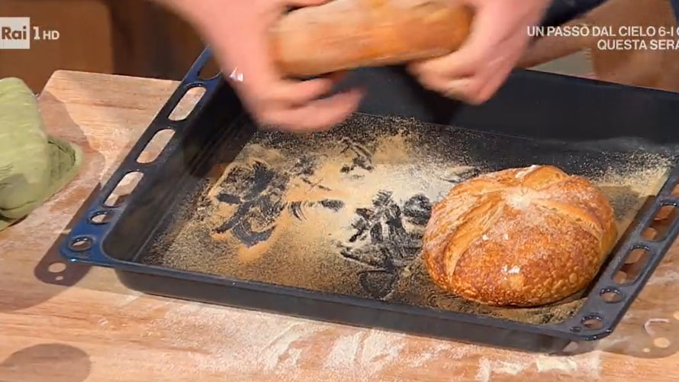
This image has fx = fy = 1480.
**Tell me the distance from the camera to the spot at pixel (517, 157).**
1131 millimetres

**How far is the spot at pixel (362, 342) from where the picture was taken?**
975 millimetres

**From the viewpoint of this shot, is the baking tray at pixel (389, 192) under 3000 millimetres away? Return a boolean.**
true

